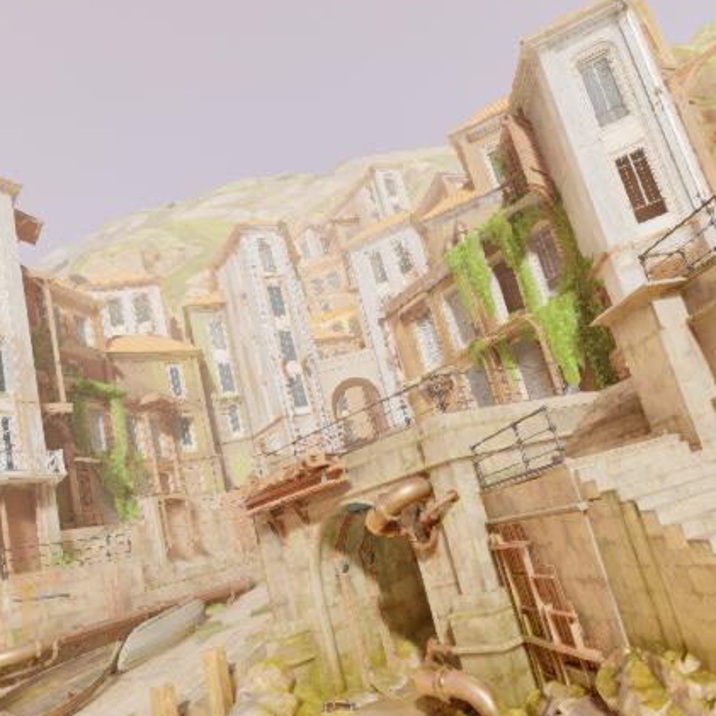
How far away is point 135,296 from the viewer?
175 feet

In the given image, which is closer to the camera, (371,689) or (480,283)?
(371,689)

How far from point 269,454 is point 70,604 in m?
9.54

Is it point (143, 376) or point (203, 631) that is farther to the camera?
point (143, 376)

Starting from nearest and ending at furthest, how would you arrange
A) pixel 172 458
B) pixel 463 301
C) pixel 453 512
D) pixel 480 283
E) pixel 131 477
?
pixel 453 512 < pixel 480 283 < pixel 463 301 < pixel 131 477 < pixel 172 458

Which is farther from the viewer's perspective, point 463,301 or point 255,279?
point 255,279

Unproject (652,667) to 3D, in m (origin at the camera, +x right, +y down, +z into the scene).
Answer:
(4.05, 4.26, 6.77)

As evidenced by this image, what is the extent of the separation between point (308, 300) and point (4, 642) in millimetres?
54849

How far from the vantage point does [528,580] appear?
10127mm

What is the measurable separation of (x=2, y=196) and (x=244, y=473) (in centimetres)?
2372

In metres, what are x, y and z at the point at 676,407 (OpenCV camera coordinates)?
(5.44, 0.85, 8.81)

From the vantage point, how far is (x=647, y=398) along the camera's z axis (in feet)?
31.0

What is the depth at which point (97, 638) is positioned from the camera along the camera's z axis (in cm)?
1958

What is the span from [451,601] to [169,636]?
12.3m

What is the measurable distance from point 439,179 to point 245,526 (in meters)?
27.2

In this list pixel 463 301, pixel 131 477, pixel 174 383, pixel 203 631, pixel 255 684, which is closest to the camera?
pixel 255 684

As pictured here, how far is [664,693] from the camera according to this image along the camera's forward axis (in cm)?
631

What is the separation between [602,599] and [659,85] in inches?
695

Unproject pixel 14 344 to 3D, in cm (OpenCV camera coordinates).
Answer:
(-1654, -47, 2821)

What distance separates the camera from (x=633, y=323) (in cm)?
958

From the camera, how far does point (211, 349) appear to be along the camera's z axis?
47546mm

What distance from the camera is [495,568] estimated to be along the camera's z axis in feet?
36.7

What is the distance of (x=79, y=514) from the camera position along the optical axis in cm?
2914
